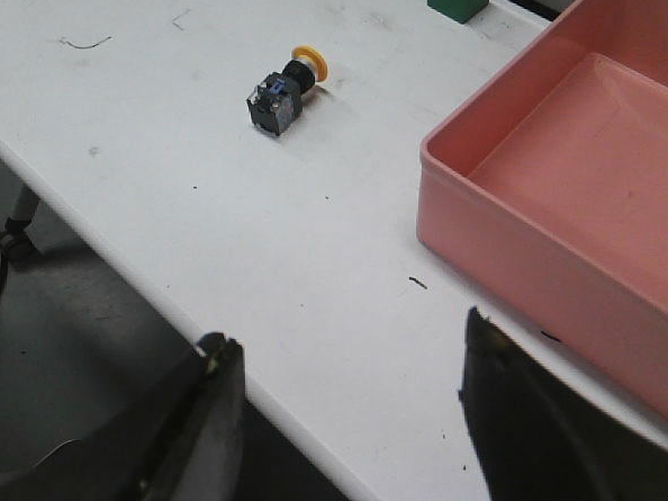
Distance, please: fingertips to the pink bin located at (x=561, y=186). Answer in a sentence.
The pink bin located at (x=561, y=186) is located 0.387 meters from the end effector's fingertips.
